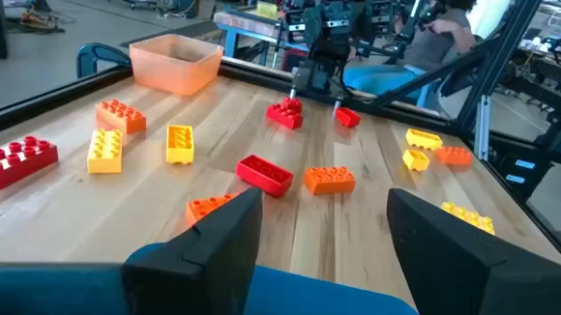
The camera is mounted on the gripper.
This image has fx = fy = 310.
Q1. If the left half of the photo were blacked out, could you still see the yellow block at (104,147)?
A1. no

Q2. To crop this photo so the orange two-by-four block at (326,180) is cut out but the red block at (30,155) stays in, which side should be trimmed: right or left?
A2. right

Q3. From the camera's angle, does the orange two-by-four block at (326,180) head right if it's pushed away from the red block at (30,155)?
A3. yes

